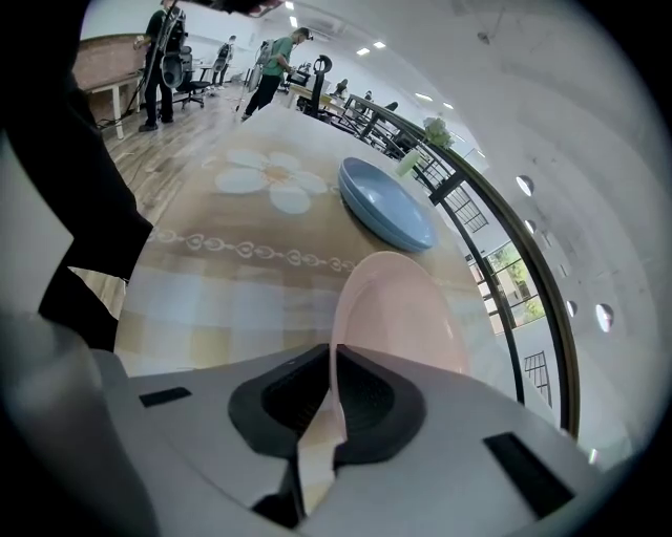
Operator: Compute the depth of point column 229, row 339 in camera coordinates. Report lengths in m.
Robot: Approximately 0.107m
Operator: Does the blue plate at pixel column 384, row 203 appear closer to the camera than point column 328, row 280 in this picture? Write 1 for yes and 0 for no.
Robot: 0
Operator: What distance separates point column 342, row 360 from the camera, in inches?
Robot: Approximately 3.7in
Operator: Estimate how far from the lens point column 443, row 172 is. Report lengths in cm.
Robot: Approximately 376.5cm
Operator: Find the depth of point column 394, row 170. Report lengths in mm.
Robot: Approximately 620mm
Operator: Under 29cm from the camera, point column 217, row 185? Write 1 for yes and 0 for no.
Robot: 1
